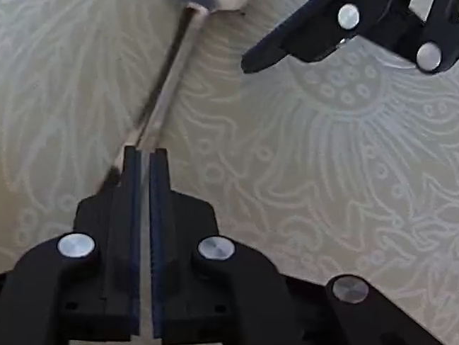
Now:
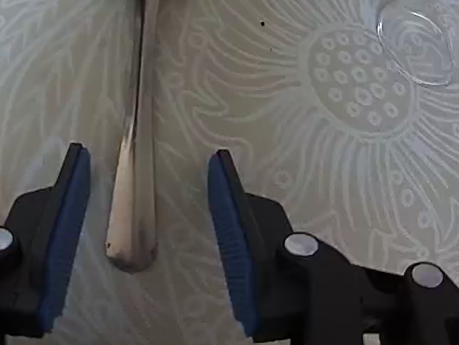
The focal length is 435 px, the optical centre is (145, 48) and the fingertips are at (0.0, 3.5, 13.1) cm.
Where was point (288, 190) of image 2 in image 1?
[269, 163]
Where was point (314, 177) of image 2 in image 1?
[293, 151]
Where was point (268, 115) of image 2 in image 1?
[249, 95]
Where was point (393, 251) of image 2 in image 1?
[369, 219]
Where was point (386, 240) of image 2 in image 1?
[362, 209]
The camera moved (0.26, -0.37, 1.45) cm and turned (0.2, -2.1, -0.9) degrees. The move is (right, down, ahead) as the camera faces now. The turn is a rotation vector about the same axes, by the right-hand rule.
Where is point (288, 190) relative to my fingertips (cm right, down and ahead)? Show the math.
Match in image 1: (269, 163)
Lens distortion: too large to triangulate
Depth by eye ≈ 12.5 cm
Right of the camera ≈ 4.5 cm
Down from the camera ≈ 4.4 cm
From the fingertips = (right, down, depth) - fingertips = (4.5, 4.4, 12.5) - (0.0, 3.5, 13.1) = (4.5, 0.9, -0.6) cm
Between the fingers? maybe
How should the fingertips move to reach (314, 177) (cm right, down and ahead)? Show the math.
Match in image 1: (293, 151)
Lens distortion: too large to triangulate
Depth by eye ≈ 12.8 cm
Right of the camera ≈ 5.4 cm
Down from the camera ≈ 4.1 cm
From the fingertips = (right, down, depth) - fingertips = (5.4, 4.1, 12.8) - (0.0, 3.5, 13.1) = (5.4, 0.6, -0.3) cm
Between the fingers? no
